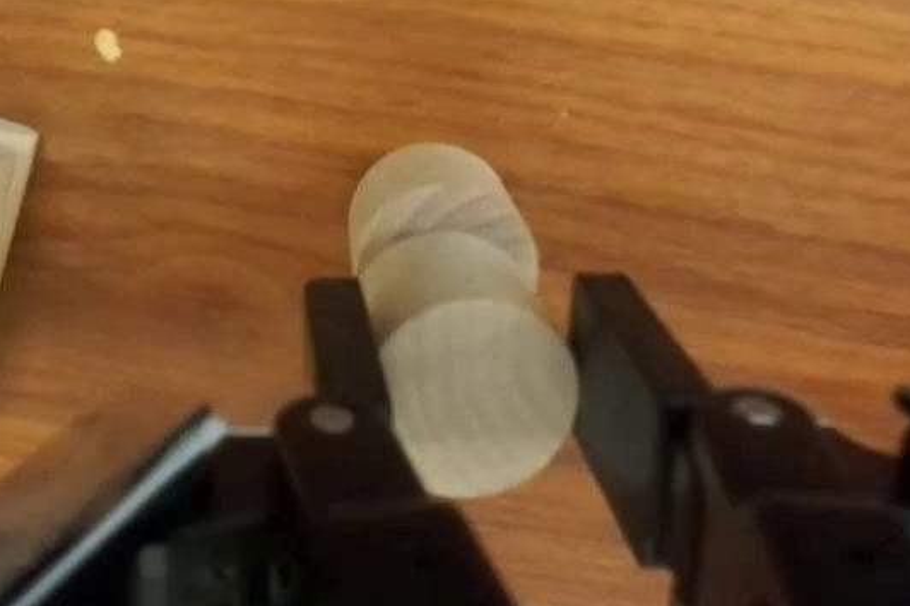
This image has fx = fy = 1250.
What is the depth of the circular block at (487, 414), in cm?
16.1
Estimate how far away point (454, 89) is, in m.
0.22
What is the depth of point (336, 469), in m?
0.12
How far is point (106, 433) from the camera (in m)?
0.12
